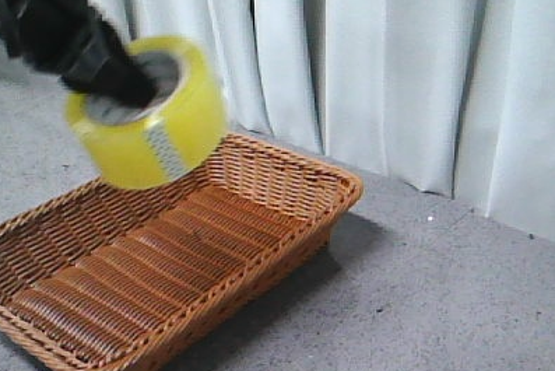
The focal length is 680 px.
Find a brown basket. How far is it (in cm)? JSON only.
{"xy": [105, 279], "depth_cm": 65.1}
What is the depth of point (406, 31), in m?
0.661
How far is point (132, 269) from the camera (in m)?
0.659
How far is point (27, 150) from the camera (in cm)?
90.3
